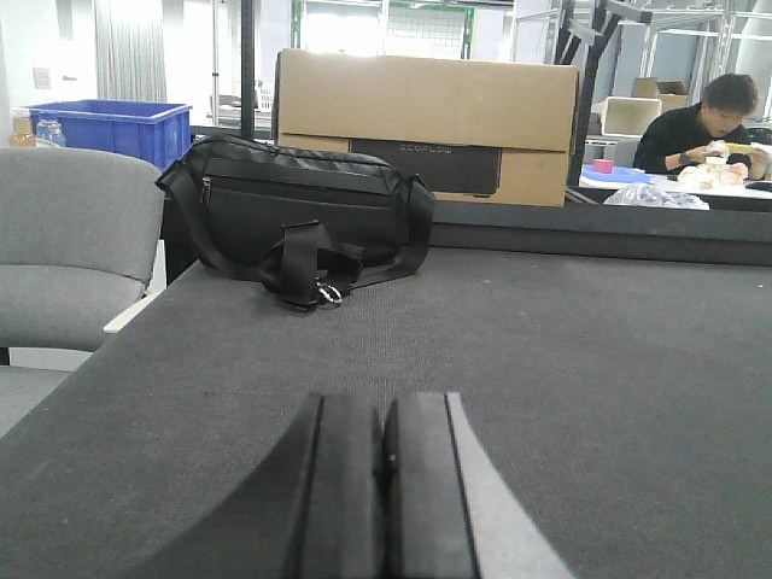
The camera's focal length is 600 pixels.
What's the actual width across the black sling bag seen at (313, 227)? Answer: ~323 mm
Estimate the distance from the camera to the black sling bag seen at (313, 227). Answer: ~682 mm
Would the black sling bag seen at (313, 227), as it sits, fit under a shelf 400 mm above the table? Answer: Yes
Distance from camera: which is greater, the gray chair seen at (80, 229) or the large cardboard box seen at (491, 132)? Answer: The gray chair
